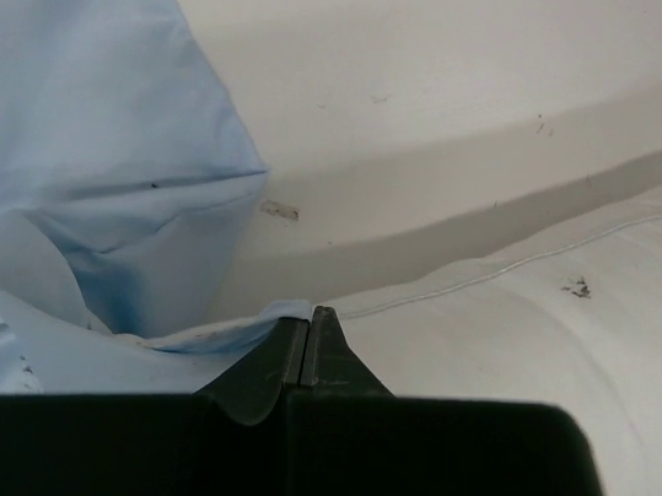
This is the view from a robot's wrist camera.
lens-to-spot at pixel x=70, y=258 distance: 30.1 centimeters
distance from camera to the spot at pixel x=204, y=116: 32.4 centimeters
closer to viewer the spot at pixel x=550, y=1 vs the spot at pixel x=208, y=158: The spot at pixel x=208, y=158
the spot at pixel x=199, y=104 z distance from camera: 32.3 centimeters
